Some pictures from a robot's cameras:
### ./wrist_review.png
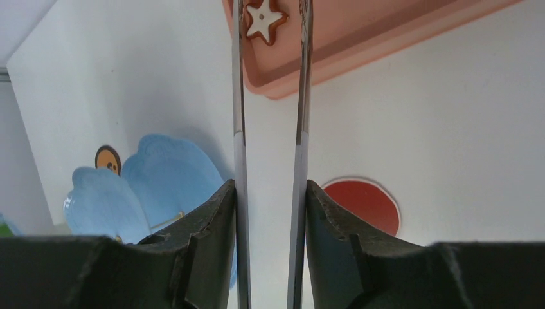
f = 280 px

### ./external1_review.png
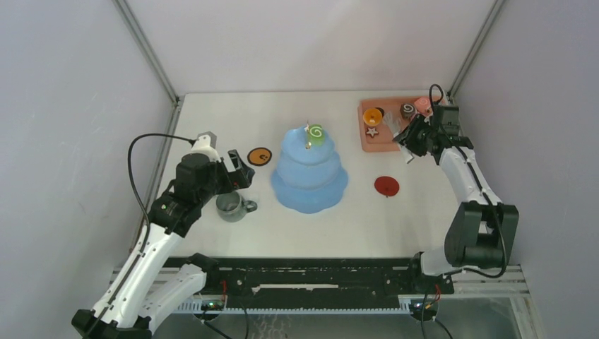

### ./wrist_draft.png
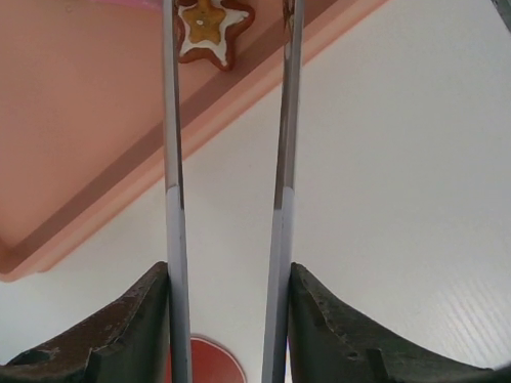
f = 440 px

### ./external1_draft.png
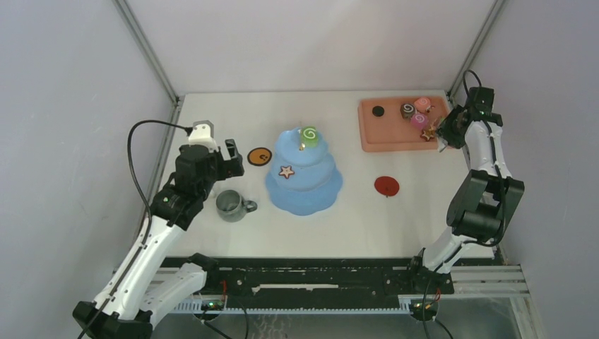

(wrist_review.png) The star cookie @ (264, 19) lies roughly 19 centimetres from the fingertips.
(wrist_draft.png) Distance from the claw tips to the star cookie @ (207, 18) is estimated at 16 centimetres.
